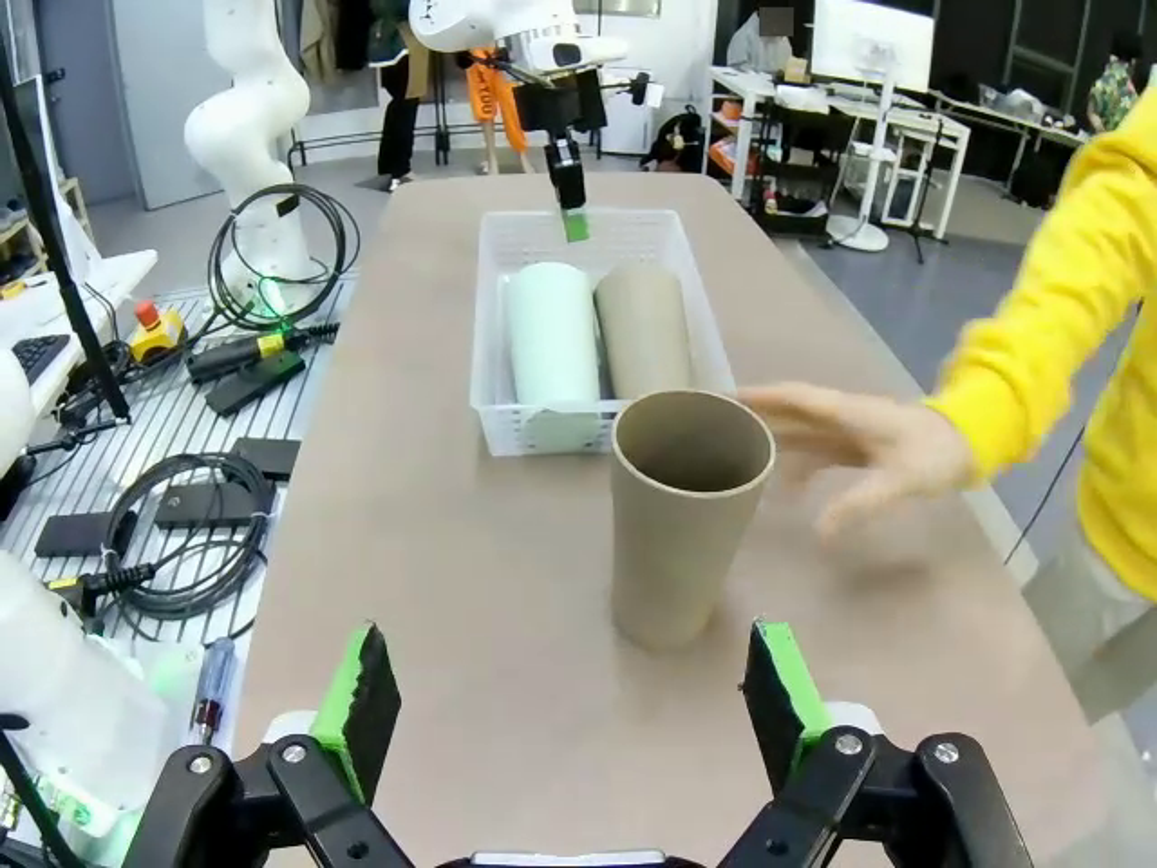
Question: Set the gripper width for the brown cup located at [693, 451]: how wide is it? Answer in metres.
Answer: 0.073 m.

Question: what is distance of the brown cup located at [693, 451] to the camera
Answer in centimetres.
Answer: 38.6 cm.

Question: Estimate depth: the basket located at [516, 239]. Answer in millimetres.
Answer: 685 mm.

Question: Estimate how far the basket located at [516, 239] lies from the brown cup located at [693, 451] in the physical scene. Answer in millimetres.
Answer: 403 mm.

